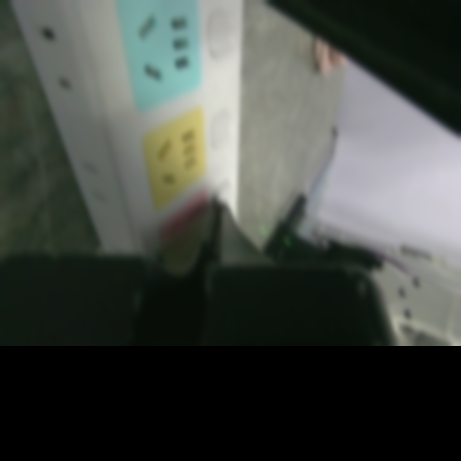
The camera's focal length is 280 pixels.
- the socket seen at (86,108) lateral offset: Left: 36 mm
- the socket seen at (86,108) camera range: 83 mm
